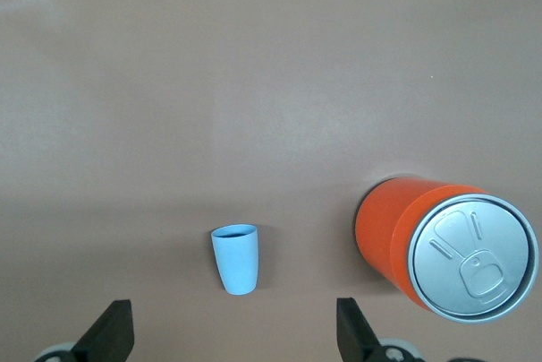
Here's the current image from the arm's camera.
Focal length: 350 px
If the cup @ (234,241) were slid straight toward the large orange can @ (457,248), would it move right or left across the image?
right
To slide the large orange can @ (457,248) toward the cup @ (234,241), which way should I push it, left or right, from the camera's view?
left
